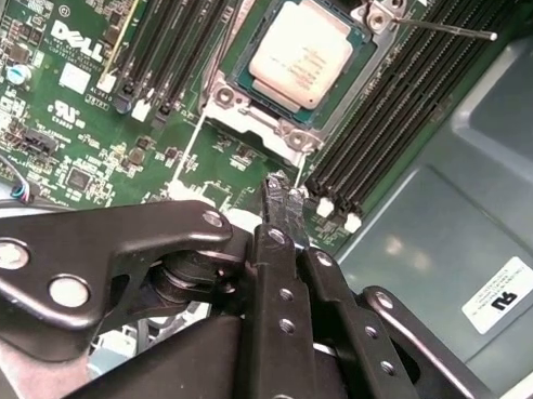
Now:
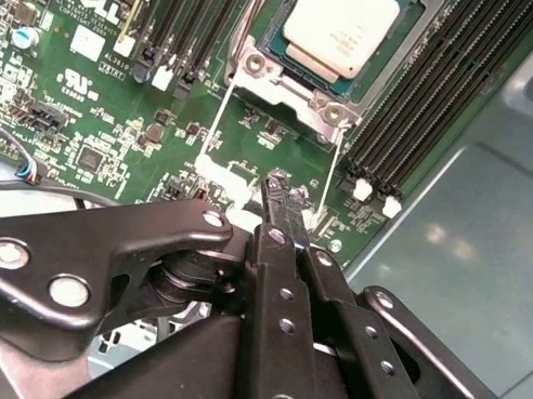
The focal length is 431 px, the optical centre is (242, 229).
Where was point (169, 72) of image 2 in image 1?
[147, 105]
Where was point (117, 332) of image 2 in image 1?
[103, 337]
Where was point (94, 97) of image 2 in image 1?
[81, 125]
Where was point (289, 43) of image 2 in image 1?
[255, 79]
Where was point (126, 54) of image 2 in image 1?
[108, 90]
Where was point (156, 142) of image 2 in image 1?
[138, 164]
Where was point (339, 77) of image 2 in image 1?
[301, 107]
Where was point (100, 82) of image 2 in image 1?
[86, 112]
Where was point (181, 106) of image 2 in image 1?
[160, 133]
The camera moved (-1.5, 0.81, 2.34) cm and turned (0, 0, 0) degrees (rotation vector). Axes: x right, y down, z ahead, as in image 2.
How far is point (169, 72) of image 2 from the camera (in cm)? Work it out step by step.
Same point in image 1: (147, 105)
Lens distortion: small
Without the rotation = (147, 105) rotated by (0, 0, 0) degrees = (147, 105)
Shift in y = 105 - 72 = 33 px
Pixels from centre = 105 - 229 = -124 px
Depth = (focal length * move down - pixels from centre * move ahead) / shift = (431 * 0.81 - (-124) * 2.34) / 33 = (349.11 - (-290.16)) / 33 = 639.27 / 33 = 19.4 cm
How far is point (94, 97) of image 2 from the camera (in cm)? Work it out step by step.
Same point in image 1: (81, 125)
Lens distortion: small
Without the rotation = (81, 125) rotated by (0, 0, 0) degrees = (81, 125)
Shift in y = 125 - 97 = 28 px
Pixels from centre = 125 - 229 = -104 px
Depth = (focal length * move down - pixels from centre * move ahead) / shift = (431 * 0.81 - (-104) * 2.34) / 28 = (349.11 - (-243.36)) / 28 = 592.47 / 28 = 21.2 cm
